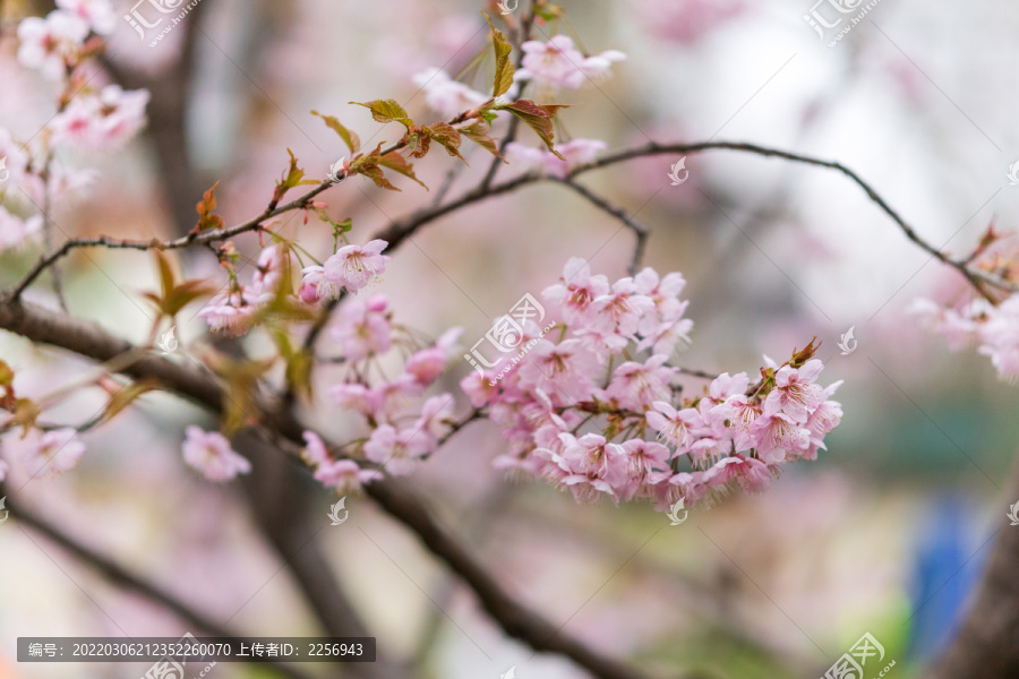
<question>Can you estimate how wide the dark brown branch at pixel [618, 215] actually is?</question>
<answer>0.5 centimeters</answer>
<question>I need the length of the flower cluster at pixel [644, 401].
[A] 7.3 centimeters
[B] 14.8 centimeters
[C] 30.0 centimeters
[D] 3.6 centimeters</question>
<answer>B</answer>
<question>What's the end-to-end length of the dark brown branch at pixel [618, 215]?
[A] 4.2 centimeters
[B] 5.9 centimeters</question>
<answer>B</answer>
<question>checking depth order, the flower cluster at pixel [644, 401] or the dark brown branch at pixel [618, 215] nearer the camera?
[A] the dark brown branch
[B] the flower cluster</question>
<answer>B</answer>
